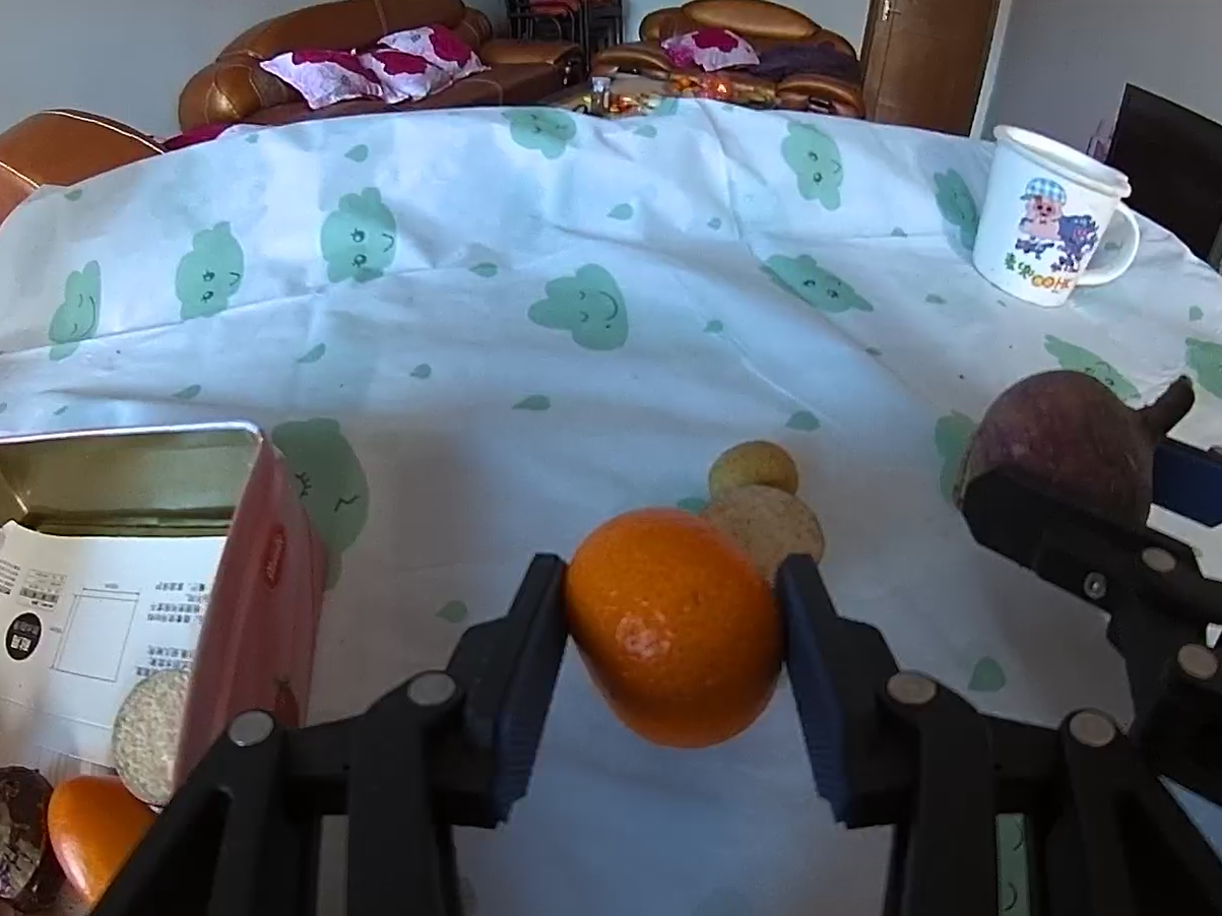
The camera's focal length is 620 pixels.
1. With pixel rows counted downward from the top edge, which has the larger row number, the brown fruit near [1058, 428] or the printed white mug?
the brown fruit
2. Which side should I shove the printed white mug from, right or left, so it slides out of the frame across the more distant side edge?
right
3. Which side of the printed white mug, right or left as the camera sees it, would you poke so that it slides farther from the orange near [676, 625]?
left
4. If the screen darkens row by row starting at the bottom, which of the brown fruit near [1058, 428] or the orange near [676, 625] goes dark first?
the orange
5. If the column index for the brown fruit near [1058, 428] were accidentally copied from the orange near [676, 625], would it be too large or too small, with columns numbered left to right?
too small
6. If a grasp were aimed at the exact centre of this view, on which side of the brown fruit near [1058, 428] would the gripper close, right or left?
left
